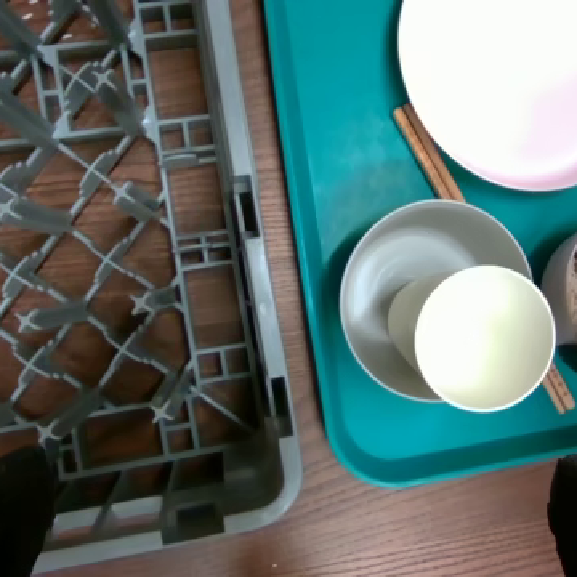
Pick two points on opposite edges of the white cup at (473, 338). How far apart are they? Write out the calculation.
Actual span ~ 7.4 cm
Endpoints: (459, 273), (490, 411)
Apparent span = sqrt((490 - 459)**2 + (411 - 273)**2) = 141 px
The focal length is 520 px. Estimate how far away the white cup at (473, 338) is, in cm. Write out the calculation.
Depth = focal length * actual span / apparent span = 520 * 7.4 / 141 = 27.3 cm
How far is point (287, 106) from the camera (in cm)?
32.8
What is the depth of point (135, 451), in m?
0.327
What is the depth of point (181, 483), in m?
0.297
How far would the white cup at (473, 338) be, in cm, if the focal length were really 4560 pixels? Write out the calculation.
Depth = focal length * actual span / apparent span = 4560 * 7.4 / 141 = 239.3 cm
